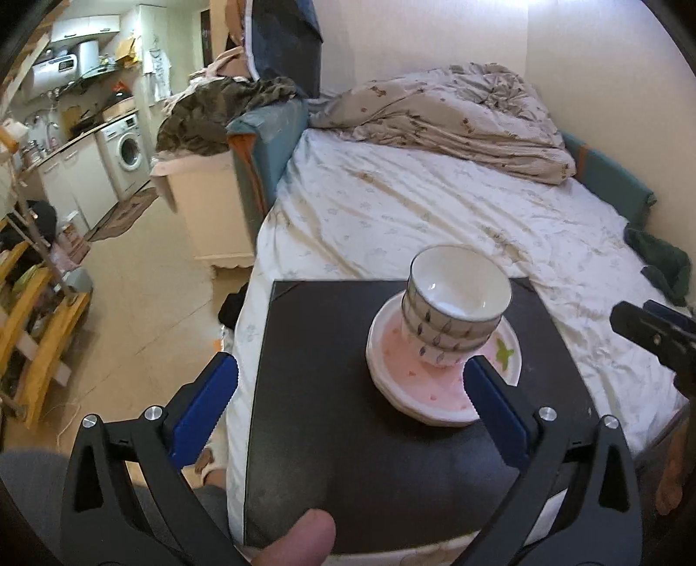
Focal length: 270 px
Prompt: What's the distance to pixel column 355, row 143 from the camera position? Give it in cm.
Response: 104.2 cm

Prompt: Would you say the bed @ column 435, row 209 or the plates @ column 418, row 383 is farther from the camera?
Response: The bed

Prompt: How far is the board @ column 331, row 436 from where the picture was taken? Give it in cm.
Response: 25.8 cm

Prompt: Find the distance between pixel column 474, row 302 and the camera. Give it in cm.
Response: 25.2 cm

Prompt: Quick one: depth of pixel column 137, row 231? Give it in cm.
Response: 142.4 cm

